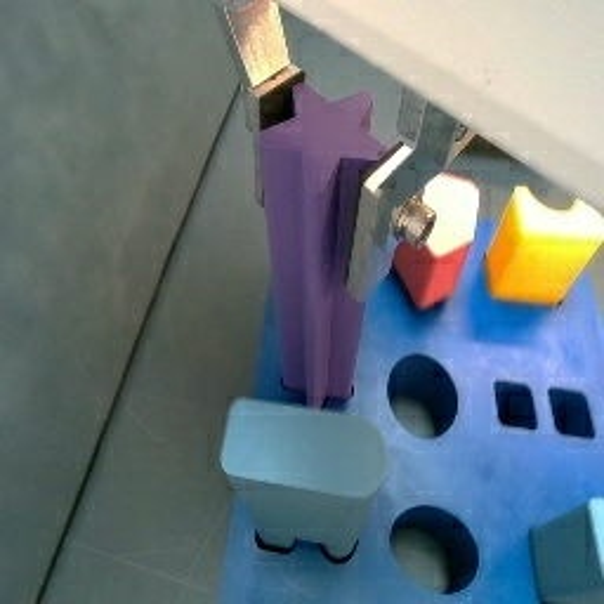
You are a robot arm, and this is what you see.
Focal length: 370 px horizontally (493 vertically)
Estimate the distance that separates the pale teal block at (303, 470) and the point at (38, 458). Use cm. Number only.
22.2
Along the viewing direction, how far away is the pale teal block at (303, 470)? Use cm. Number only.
11.7
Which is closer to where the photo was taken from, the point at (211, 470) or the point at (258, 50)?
point at (258, 50)
